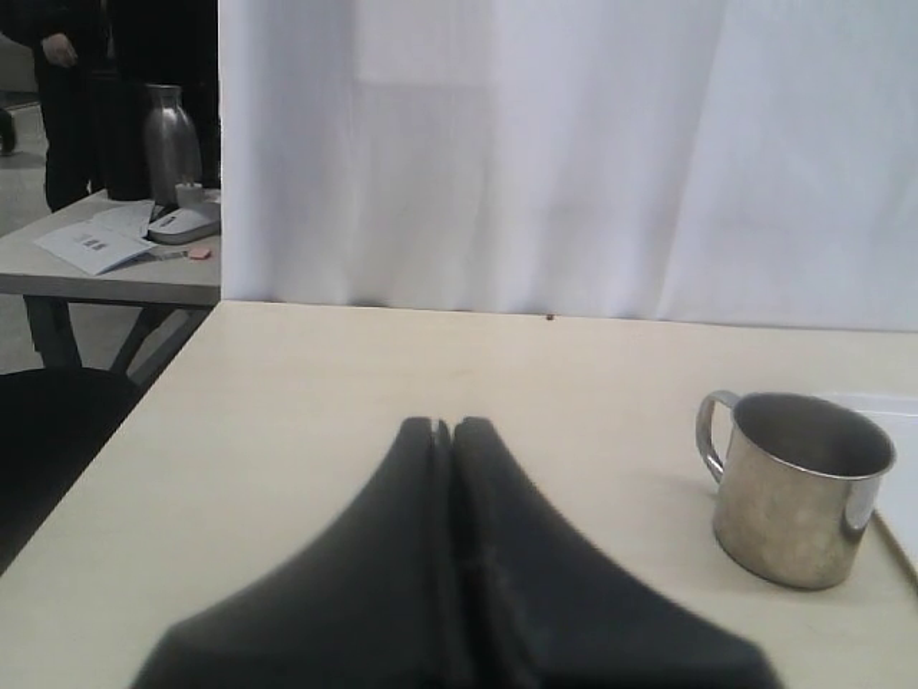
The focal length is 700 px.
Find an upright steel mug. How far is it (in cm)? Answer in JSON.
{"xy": [796, 488], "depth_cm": 37.5}
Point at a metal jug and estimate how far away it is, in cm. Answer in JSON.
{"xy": [169, 144], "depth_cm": 94.9}
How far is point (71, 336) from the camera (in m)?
0.855
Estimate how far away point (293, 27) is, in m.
0.593
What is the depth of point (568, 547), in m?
0.076
